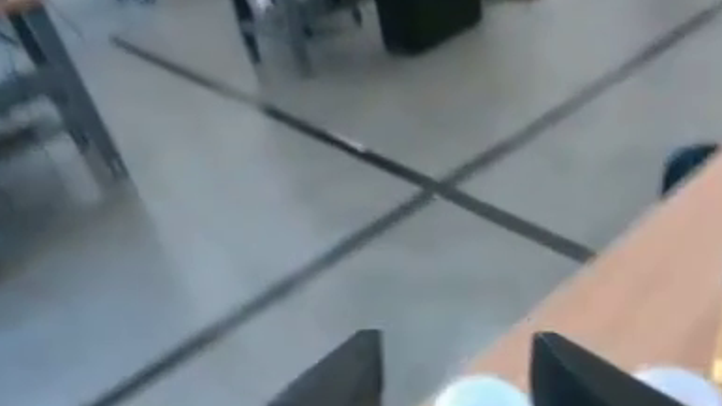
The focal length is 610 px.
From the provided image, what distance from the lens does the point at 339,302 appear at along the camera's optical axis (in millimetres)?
1846

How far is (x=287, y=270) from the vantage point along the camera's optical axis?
2040 millimetres

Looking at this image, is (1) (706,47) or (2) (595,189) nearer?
(2) (595,189)

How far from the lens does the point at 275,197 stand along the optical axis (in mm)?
2444

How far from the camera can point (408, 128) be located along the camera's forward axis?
2695mm

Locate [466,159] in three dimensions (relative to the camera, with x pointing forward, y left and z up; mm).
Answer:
(2362, -415, 165)

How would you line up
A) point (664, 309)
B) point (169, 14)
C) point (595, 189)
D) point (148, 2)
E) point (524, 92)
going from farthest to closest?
point (148, 2) > point (169, 14) > point (524, 92) > point (595, 189) > point (664, 309)

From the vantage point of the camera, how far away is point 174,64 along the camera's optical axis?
4077 millimetres

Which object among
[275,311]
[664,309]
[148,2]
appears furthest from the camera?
[148,2]

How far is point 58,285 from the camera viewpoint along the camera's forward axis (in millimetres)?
2258

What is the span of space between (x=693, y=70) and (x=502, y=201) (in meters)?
1.231

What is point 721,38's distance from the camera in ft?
9.165

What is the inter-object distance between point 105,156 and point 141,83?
1164 millimetres

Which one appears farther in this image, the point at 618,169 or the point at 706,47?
the point at 706,47

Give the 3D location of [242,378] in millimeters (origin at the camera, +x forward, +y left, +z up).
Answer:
(1673, 326, -488)

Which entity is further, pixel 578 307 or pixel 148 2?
pixel 148 2

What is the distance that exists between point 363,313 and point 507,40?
6.884ft

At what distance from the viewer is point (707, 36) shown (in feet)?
9.320

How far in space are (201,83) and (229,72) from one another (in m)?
0.179

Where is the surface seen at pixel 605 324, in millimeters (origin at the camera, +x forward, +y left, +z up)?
(282, -119, -59)

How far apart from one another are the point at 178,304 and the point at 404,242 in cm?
76.8

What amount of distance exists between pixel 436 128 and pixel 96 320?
1.517 meters

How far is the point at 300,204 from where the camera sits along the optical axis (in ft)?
7.763
